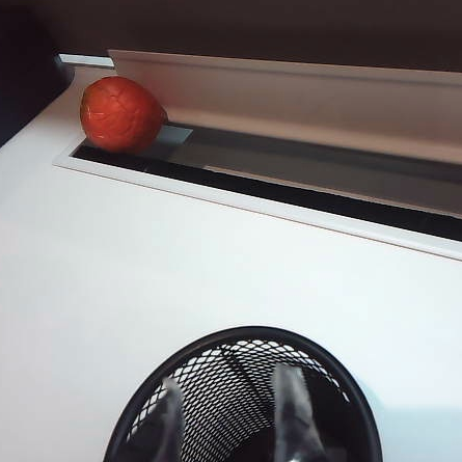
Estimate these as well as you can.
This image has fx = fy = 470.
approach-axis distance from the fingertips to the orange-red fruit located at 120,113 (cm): 34.7
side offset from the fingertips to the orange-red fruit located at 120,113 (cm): 13.7 left
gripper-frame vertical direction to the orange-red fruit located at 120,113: down
